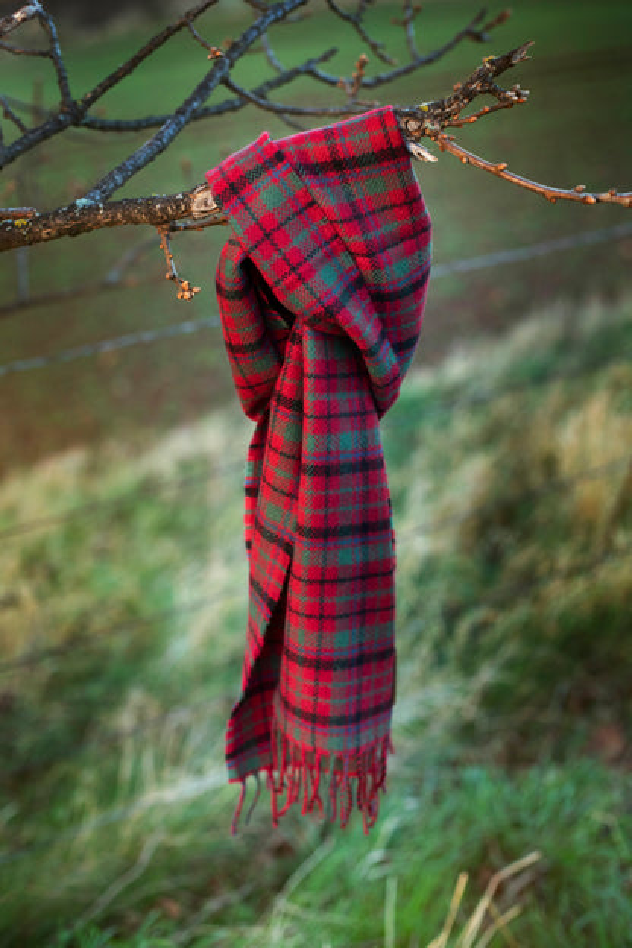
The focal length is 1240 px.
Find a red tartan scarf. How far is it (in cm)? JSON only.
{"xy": [322, 448], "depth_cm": 140.4}
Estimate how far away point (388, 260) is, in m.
1.358
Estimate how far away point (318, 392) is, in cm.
138.9
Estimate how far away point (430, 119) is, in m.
1.248
